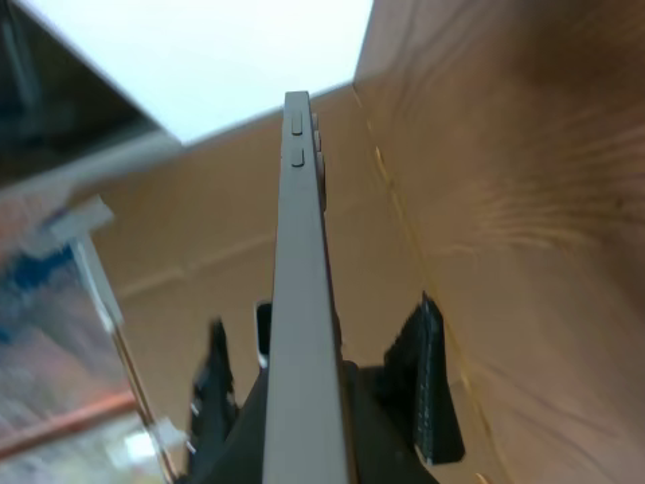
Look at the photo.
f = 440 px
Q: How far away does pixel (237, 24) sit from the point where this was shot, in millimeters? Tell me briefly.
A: The distance from the camera to pixel (237, 24) is 511 millimeters.
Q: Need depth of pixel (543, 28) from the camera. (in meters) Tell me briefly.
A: From where the picture was taken, pixel (543, 28) is about 0.294 meters away.
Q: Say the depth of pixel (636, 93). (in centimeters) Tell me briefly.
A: From the viewpoint of this photo, pixel (636, 93) is 24.7 centimeters away.
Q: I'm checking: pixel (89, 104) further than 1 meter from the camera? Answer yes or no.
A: no
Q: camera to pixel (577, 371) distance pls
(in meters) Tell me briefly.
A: Pixel (577, 371) sits 0.428 meters from the camera.
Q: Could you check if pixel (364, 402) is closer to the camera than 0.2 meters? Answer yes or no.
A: yes
